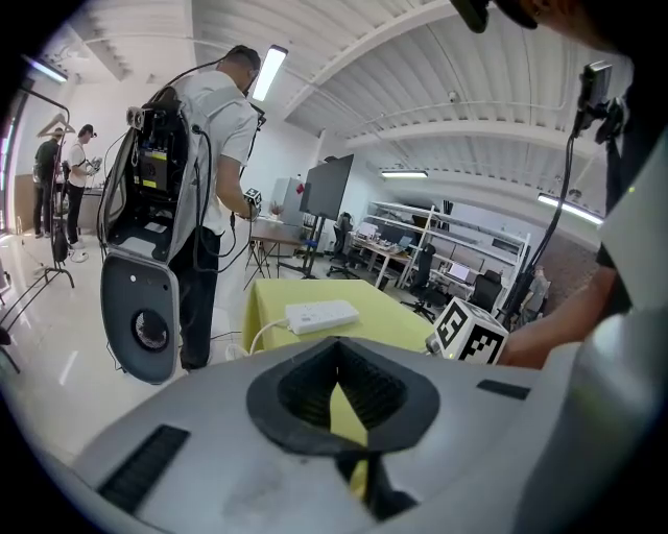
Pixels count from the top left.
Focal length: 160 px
Input: what is distance of the white power strip at <324, 317> to the camera
Output: 0.42 meters.
Input: Measure the straight-line distance from the spot at <474, 212> to the white power strip at <324, 317>.
Output: 6.40 meters.
Input: So how far is the spot at <267, 145> from the spot at <406, 320>?
Output: 3.56 meters.
Input: How far off is the spot at <404, 326> from whoever took this picture?
Output: 0.55 meters.
Input: What depth does the camera see the spot at <261, 168> at?
Output: 2.62 meters.
Input: Now determine: the spot at <406, 320> or the spot at <267, 145>, which is farther from the camera?
Output: The spot at <267, 145>.
Input: Would the spot at <474, 212> be farther from the viewpoint than the spot at <334, 265>? (yes/no)
Output: Yes.
